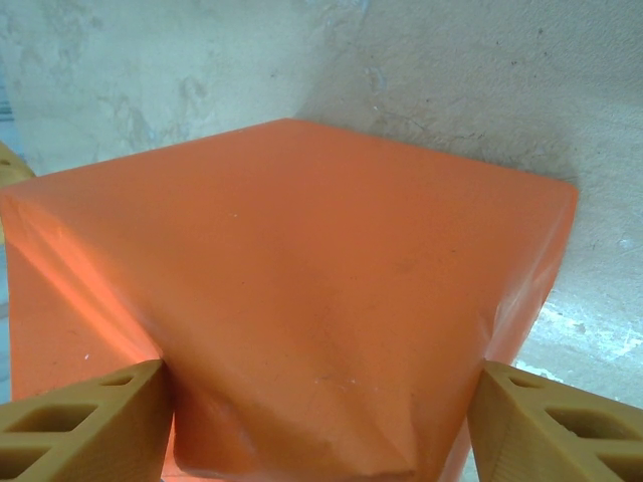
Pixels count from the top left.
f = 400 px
<question>Could you estimate how far the spot at pixel [599, 116] is from the camera?</question>
<answer>0.147 m</answer>
<question>Could you estimate how far the spot at pixel [177, 266] is from the camera?</question>
<answer>0.093 m</answer>
<question>Could you estimate how far the spot at pixel [617, 234] is from the camera?</question>
<answer>0.155 m</answer>
<question>Could you estimate how far the spot at pixel [248, 400] is from the camera?</question>
<answer>0.070 m</answer>
<question>Could you estimate how far the spot at pixel [467, 332] is from the camera?</question>
<answer>0.083 m</answer>
<question>Could you estimate how far the spot at pixel [489, 342] is from the camera?</question>
<answer>0.086 m</answer>
